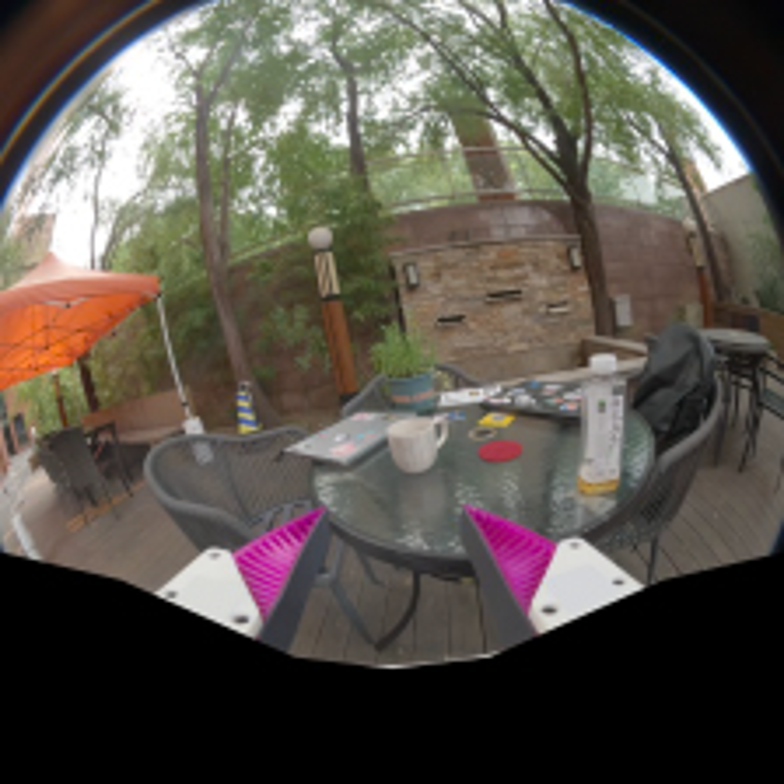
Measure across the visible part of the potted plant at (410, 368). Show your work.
True size ≈ 15.5 cm
Opposite edges: (380, 371), (432, 367)
Size in pixels = √((432 − 380)² + (371 − 367)²) = 52 px
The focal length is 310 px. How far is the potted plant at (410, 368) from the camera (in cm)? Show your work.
Depth = focal length × true size / size in pixels = 310 × 15.5 / 52 = 92.4 cm
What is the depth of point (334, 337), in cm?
282.1
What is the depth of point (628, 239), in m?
2.96
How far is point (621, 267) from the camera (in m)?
3.09
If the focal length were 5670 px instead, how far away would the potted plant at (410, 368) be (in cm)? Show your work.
Depth = focal length × true size / size in pixels = 5670 × 15.5 / 52 = 1690.1 cm
